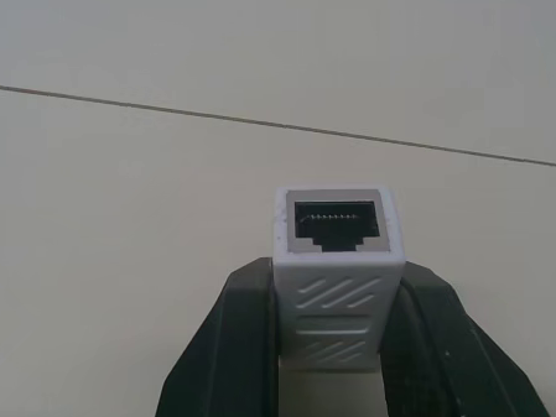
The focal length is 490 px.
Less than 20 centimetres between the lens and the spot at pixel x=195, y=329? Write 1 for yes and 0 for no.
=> 1
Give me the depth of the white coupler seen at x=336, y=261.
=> 7.5 centimetres
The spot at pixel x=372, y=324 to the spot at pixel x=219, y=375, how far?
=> 3.3 centimetres
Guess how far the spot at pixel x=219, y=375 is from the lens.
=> 6.2 centimetres
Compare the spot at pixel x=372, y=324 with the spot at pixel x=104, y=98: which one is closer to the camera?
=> The spot at pixel x=372, y=324
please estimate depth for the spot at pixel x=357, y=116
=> 15.1 centimetres
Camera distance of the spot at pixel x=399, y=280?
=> 7.8 centimetres
